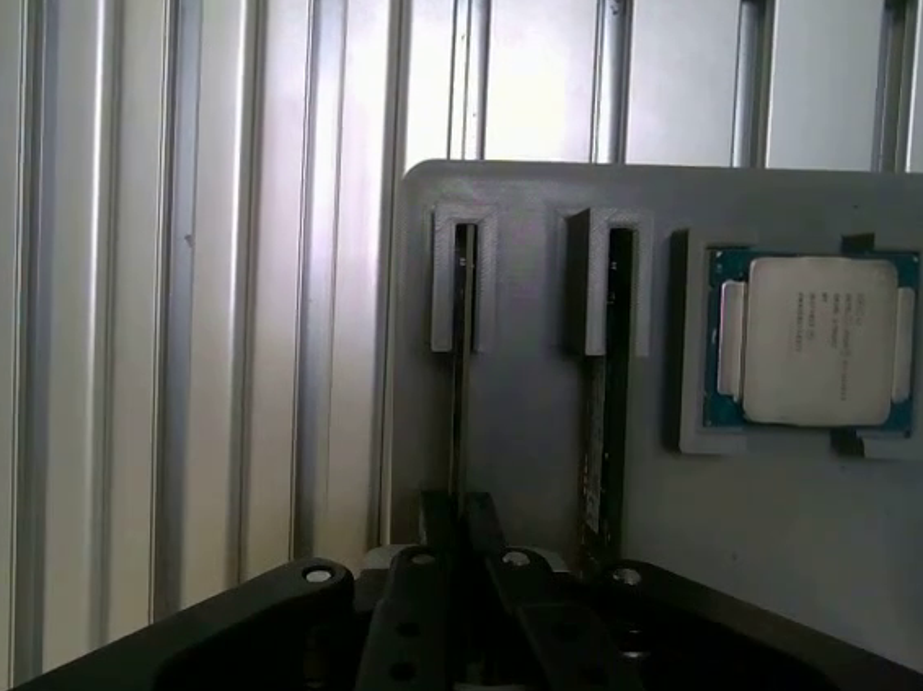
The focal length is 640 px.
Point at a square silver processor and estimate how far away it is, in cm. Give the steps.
Position in the image: (822, 338)
Opposite edges: (825, 258), (825, 426)
Apparent size = 426 - 258 = 168 px
True size ~ 4.2 cm
Distance = focal length * true size / apparent size = 640 * 4.2 / 168 = 16.0 cm
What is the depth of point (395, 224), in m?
0.179
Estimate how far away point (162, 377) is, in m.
0.183
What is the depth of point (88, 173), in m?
0.180
